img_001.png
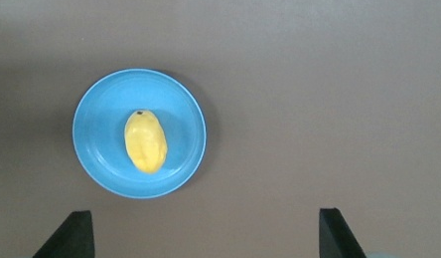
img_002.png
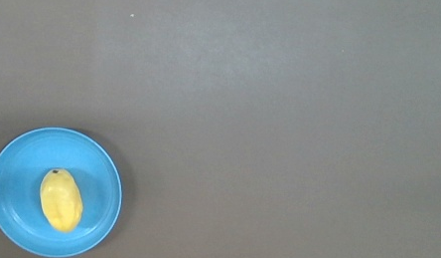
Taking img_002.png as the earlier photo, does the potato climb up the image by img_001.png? yes
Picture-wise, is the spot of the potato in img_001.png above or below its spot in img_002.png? above
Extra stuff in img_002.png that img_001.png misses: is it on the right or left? right
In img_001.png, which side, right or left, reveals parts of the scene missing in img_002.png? left
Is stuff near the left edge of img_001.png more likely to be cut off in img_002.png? yes
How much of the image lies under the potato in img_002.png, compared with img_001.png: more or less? less
